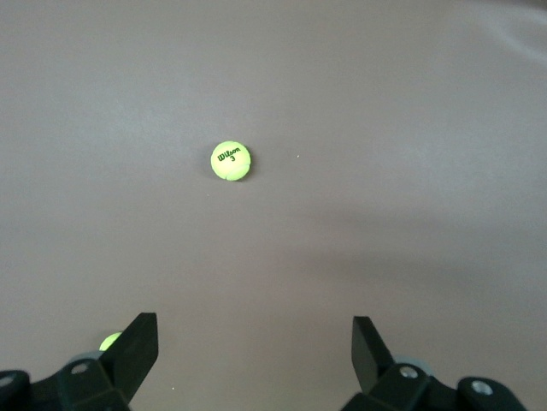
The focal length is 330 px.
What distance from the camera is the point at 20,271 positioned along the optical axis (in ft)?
2.089

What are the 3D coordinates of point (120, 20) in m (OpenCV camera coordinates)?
(-0.277, -0.335, 0.585)

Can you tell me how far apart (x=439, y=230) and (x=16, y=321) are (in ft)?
2.796

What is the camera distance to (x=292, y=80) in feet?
1.982

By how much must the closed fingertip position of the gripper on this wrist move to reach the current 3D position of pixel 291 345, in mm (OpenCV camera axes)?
(42, 213, 505)

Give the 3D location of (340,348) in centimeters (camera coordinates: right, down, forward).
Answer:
(13.1, 28.4, 67.2)

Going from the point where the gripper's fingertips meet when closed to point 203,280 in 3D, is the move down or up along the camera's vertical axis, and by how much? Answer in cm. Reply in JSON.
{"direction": "down", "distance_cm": 7.7}

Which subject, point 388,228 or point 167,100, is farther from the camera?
point 388,228

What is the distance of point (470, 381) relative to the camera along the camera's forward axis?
0.354 feet

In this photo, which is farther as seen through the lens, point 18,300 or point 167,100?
point 18,300

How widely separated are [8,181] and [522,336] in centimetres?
106.1

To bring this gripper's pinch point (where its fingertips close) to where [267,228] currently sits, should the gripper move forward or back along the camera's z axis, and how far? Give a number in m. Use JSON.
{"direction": "forward", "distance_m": 0.473}

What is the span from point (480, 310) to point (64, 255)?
0.835 m

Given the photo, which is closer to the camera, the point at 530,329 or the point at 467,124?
the point at 467,124

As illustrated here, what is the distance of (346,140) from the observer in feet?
2.035

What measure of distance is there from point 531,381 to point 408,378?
0.823m

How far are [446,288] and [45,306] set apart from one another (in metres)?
0.798

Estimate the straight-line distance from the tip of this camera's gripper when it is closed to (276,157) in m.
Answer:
0.484

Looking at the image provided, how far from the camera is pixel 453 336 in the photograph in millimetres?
675

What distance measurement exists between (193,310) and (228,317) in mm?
71

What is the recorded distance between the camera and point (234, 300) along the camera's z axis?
65.4cm

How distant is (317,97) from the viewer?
0.609 meters

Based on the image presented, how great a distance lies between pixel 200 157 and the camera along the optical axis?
0.618 metres

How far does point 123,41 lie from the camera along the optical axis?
1.934ft

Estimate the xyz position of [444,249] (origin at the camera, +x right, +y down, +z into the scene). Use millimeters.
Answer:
(333, 80, 651)
